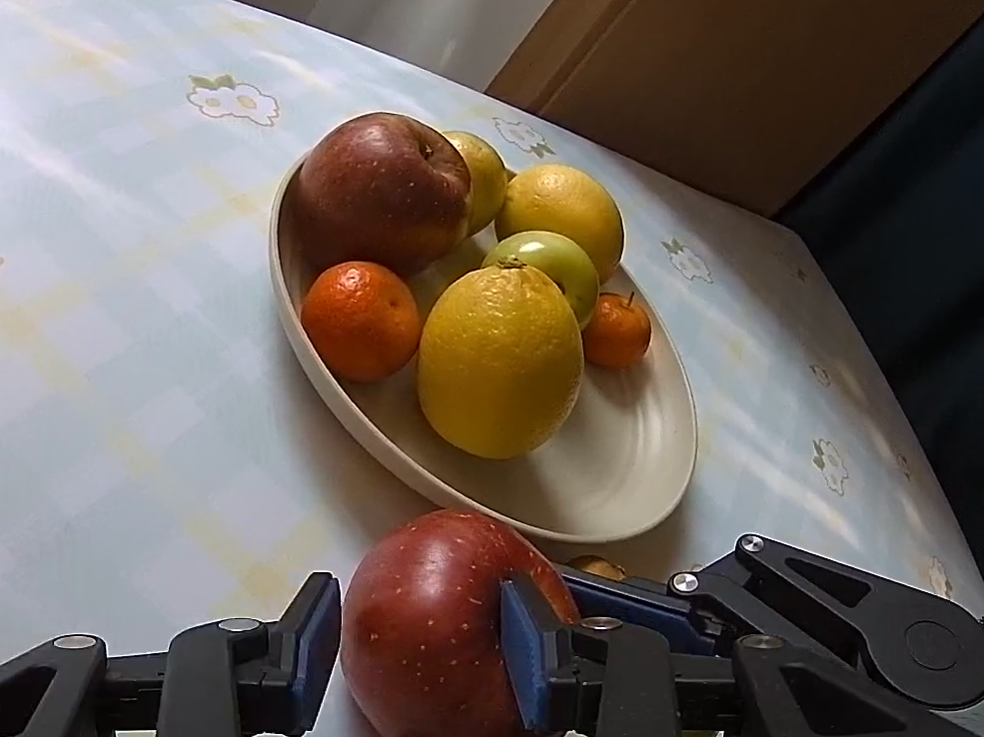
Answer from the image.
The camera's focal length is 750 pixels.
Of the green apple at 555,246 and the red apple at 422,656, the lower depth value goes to the red apple.
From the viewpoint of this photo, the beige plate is 11.4 inches away.
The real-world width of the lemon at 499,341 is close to 2.0 inches.
